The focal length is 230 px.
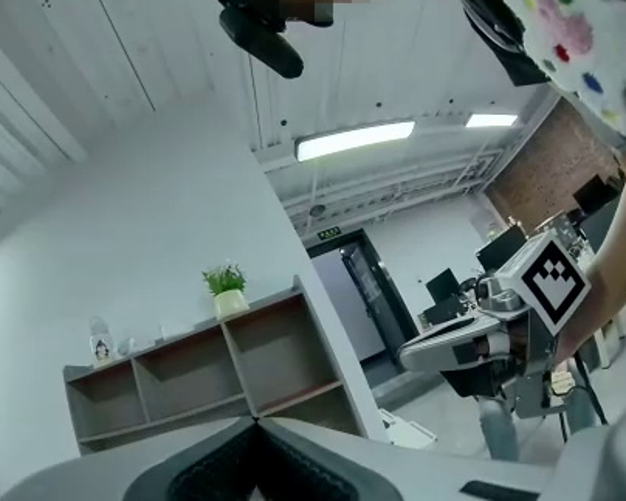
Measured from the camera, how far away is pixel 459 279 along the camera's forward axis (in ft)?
13.266

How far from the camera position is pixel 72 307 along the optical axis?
658 mm

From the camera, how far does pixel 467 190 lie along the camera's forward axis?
5.112 meters

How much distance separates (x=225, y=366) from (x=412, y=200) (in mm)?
4465

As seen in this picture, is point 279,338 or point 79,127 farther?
point 79,127

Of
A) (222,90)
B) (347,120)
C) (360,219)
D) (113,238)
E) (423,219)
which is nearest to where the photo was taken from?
(113,238)

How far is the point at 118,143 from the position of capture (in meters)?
1.164

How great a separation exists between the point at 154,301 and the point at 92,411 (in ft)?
1.597

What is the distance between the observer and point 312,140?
1838mm

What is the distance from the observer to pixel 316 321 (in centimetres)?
63.7

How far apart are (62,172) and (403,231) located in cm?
464.3

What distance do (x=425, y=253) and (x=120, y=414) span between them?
15.051 ft

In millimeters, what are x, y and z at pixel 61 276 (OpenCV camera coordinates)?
(-1168, 57, 715)

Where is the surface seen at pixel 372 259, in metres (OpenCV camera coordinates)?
(1.039, 0.144, 4.151)

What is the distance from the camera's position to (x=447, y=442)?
4.801 ft

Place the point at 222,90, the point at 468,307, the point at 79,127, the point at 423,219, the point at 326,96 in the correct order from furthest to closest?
the point at 423,219 → the point at 468,307 → the point at 326,96 → the point at 222,90 → the point at 79,127

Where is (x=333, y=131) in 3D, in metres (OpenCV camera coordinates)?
(0.192, -0.977, 1.917)

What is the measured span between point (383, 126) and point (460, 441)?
8.777 ft

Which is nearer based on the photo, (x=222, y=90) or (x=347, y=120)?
(x=222, y=90)

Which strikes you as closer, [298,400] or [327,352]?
[298,400]

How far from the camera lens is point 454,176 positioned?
451.6 centimetres

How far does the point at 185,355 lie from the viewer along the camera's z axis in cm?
64.7

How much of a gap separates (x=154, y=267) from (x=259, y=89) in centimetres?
164.2
